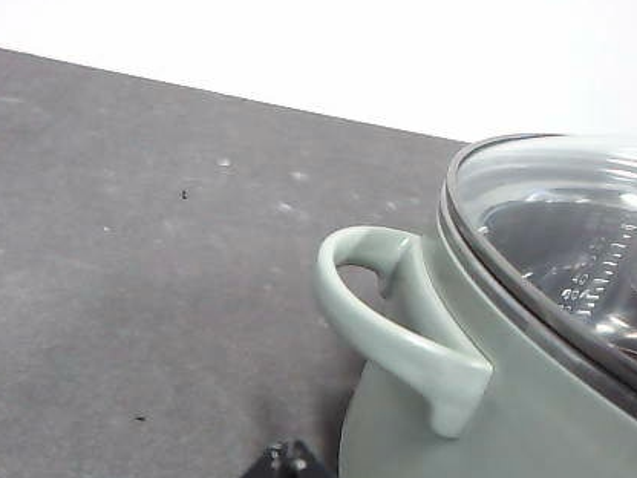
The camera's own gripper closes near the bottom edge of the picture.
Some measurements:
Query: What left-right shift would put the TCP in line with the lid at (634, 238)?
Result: Right by 15.3 centimetres
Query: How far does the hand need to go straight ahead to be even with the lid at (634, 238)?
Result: 18.6 centimetres
